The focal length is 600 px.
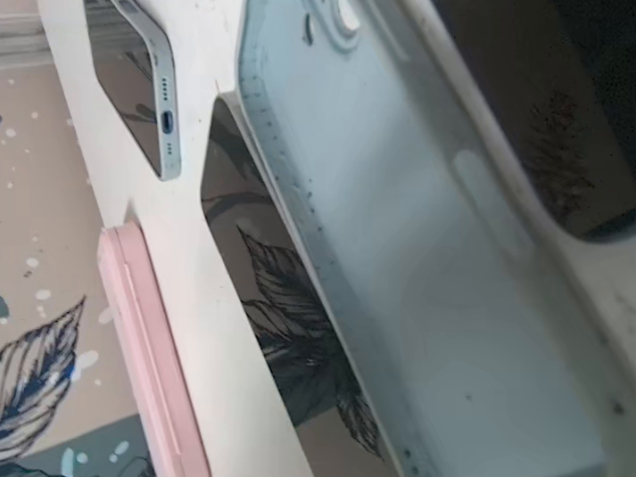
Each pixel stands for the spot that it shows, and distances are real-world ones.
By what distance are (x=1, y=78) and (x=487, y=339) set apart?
788 mm

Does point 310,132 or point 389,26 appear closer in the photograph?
point 389,26

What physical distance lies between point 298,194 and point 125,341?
0.330 m

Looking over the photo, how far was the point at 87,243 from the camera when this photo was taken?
72.0 cm

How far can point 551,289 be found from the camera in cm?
11.4

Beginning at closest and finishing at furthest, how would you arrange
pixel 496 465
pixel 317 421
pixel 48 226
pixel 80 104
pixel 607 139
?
pixel 607 139, pixel 496 465, pixel 317 421, pixel 80 104, pixel 48 226

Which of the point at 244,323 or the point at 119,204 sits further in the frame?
the point at 119,204

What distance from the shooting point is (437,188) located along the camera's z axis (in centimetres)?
13.8

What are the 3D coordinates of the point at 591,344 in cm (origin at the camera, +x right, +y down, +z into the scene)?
(4.9, 1.8, 10.8)

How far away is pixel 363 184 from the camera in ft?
0.544

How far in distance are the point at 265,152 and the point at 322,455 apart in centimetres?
10.3

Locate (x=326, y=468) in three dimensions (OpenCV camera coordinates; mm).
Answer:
(3, 79, 214)

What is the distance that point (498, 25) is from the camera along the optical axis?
0.104m

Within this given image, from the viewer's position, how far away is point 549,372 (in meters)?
0.118

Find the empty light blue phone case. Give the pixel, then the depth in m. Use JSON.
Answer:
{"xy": [423, 250], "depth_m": 0.147}

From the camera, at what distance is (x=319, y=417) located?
209 millimetres

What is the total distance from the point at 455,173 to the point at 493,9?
0.035 meters

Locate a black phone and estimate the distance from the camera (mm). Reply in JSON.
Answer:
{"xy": [293, 334], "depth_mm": 212}

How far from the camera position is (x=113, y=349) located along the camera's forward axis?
68.4 cm
